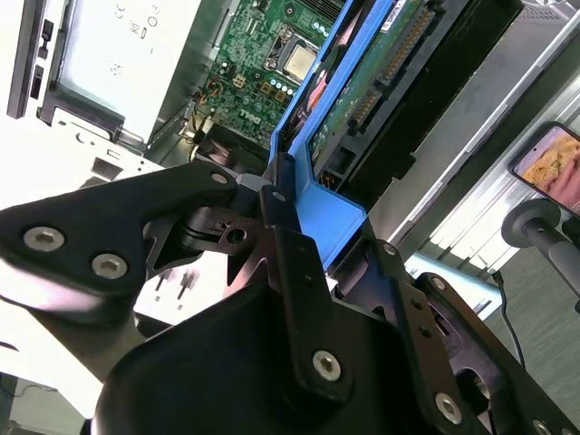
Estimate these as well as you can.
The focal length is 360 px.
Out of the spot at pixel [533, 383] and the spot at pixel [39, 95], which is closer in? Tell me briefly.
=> The spot at pixel [533, 383] sits closer.
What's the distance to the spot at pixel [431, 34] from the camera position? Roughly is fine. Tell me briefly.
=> It's about 4 in away.
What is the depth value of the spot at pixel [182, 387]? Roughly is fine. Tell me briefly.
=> I'd say 2 in.
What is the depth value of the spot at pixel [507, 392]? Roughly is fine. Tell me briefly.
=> Roughly 3 in from the viewpoint.
